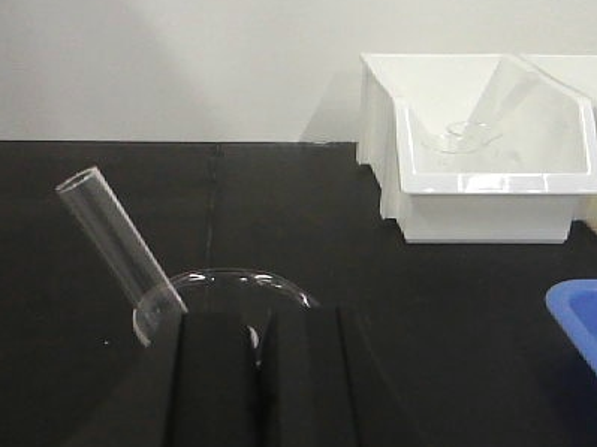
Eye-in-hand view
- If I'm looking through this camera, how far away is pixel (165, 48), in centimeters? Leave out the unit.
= 78.3
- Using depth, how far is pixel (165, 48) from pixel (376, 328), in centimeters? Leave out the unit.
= 43.6
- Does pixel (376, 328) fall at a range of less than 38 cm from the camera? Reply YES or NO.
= NO
